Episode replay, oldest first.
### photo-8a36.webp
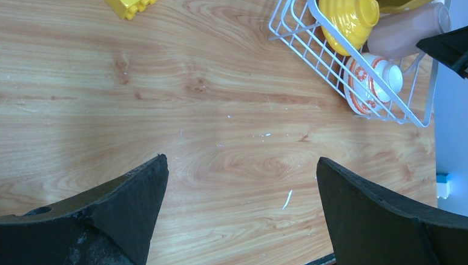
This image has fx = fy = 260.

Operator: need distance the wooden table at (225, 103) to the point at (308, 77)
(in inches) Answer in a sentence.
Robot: A straight line from the wooden table at (225, 103) to the point at (308, 77) would be 6.6 inches long.
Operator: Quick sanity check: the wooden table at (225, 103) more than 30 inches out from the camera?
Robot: no
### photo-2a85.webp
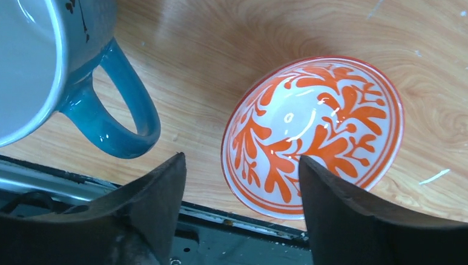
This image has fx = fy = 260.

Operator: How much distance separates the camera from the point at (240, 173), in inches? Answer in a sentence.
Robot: In camera coordinates, the point at (240, 173) has a depth of 6.8 inches.
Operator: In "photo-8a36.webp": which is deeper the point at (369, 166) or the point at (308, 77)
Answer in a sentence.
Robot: Between the point at (369, 166) and the point at (308, 77), the object deeper in the scene is the point at (369, 166).
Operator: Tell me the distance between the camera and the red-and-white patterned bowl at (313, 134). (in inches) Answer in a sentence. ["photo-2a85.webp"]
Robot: From where the picture was taken, the red-and-white patterned bowl at (313, 134) is about 8.0 inches away.
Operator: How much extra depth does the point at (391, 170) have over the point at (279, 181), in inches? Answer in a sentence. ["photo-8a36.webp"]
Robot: Relative to the point at (279, 181), the point at (391, 170) is further back by 6.7 inches.
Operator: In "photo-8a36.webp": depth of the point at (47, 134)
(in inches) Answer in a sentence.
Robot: The distance between the camera and the point at (47, 134) comes out to 9.7 inches.
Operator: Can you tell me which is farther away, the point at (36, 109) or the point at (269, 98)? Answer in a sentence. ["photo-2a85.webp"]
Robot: Checking the point at (36, 109) against the point at (269, 98), the farther from the camera turns out to be the point at (269, 98).
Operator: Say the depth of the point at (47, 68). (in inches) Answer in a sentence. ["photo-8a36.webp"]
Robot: The depth of the point at (47, 68) is 9.7 inches.
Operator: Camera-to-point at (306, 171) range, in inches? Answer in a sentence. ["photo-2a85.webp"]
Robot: From the look of it, the point at (306, 171) is 5.0 inches from the camera.
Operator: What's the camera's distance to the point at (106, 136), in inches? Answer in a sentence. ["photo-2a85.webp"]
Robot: From where the picture was taken, the point at (106, 136) is about 4.2 inches away.
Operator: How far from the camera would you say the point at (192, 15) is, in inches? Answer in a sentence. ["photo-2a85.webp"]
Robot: From the look of it, the point at (192, 15) is 6.7 inches from the camera.
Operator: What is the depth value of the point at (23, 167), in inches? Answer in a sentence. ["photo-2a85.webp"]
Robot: The point at (23, 167) lies at roughly 8.2 inches from the camera.
